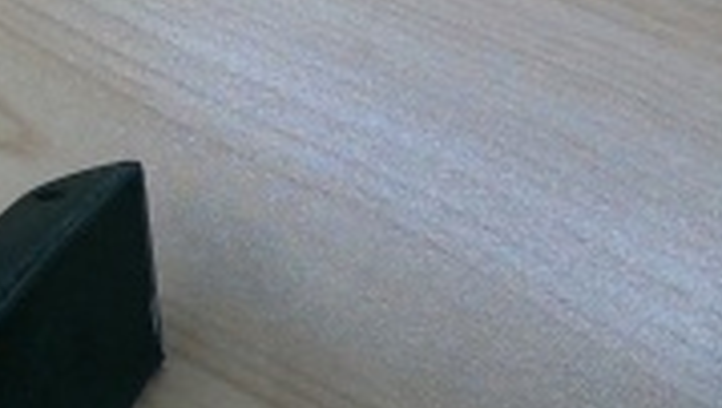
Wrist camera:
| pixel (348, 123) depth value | 5in |
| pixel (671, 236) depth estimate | 4in |
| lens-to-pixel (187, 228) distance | 4in |
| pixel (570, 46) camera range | 5in |
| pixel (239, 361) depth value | 4in |
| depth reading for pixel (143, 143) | 5in |
